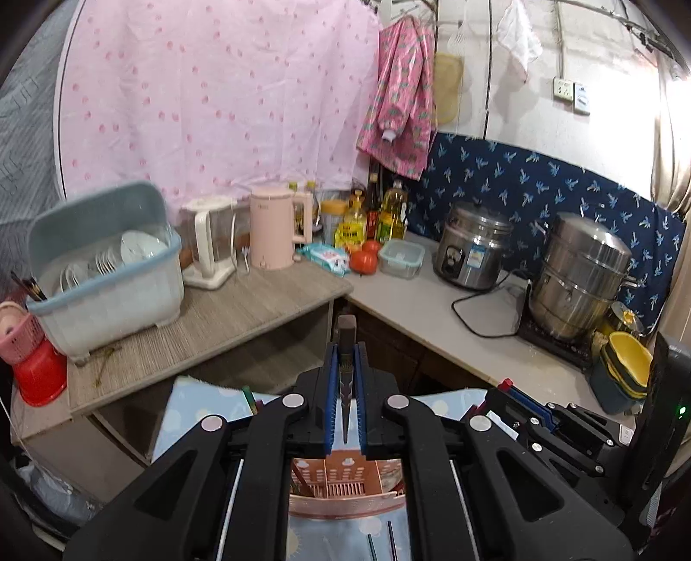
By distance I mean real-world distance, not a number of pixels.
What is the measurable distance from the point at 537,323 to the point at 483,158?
2.187ft

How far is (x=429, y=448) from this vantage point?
2.23 inches

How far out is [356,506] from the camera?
9.54 inches

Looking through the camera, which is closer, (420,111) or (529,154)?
(529,154)

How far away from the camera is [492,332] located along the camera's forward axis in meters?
0.67

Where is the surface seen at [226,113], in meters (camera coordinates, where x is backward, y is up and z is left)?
(-0.617, 0.494, 0.353)

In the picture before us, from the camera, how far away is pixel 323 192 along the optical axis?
1096mm

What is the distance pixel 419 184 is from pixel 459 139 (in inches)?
11.86

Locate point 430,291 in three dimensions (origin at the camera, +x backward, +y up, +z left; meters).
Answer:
(-0.831, -0.037, -0.272)

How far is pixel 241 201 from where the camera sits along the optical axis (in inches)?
31.74

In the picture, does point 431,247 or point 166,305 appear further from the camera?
point 431,247

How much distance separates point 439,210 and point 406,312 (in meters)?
0.64

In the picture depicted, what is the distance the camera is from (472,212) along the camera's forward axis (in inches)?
29.93

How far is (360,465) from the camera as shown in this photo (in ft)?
0.98

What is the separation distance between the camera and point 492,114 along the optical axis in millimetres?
860

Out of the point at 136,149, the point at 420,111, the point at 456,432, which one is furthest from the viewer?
the point at 420,111

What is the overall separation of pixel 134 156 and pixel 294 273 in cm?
59.3

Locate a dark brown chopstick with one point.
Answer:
(347, 328)
